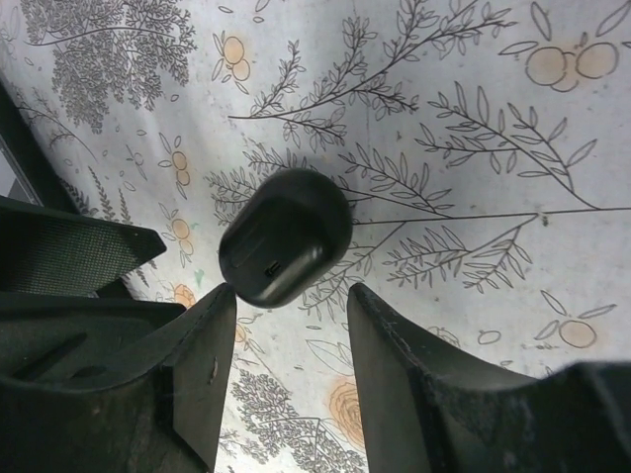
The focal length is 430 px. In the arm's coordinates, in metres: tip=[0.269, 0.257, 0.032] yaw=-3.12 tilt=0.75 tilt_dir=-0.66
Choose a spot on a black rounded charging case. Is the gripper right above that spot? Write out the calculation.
Black rounded charging case: pixel (285, 240)
Where the gripper would land: (304, 283)
Error right in the picture ~ -0.006 m
Error up in the picture ~ 0.017 m
Picture right, in the arm's axes = (cos(yaw), sin(yaw)) = (cos(-3.12), sin(-3.12)) = (-1.000, -0.022)
Picture up, in the arm's axes = (-sin(yaw), cos(yaw)) = (0.022, -1.000)
Move = error right * picture right + error up * picture up = -0.006 * (-1.000, -0.022) + 0.017 * (0.022, -1.000) = (0.006, -0.017) m
Goal = tip + move = (0.269, 0.257) + (0.006, -0.017) = (0.275, 0.240) m
Distance to move = sqrt(0.006**2 + (-0.017)**2) = 0.018 m
Lined up (within 0.02 m)? 0.018 < 0.02, so yes
